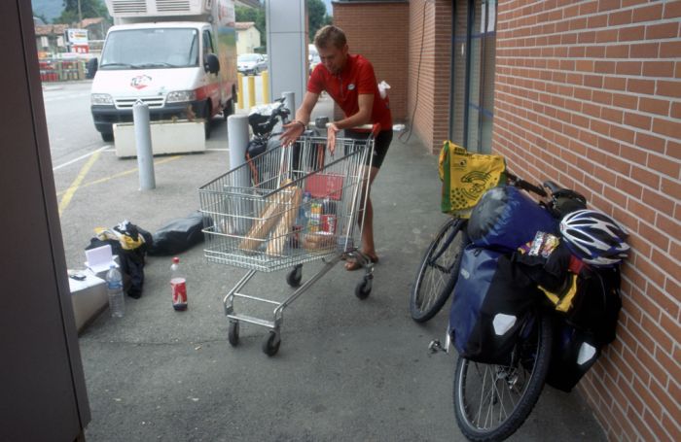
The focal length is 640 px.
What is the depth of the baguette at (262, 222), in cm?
405.9
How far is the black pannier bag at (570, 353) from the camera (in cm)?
313.7
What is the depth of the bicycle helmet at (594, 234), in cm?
299.2
